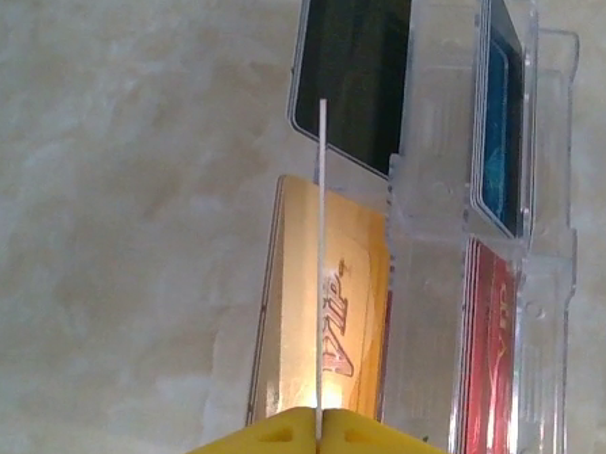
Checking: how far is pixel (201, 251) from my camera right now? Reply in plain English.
About 25.5 centimetres.
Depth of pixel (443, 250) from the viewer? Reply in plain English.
About 16.9 centimetres from the camera.
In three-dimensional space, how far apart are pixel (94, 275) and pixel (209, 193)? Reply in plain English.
Somewhere around 6.8 centimetres.
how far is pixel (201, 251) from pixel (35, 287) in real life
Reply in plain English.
Just about 8.4 centimetres.
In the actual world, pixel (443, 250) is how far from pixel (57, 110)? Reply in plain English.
Estimated: 21.8 centimetres.
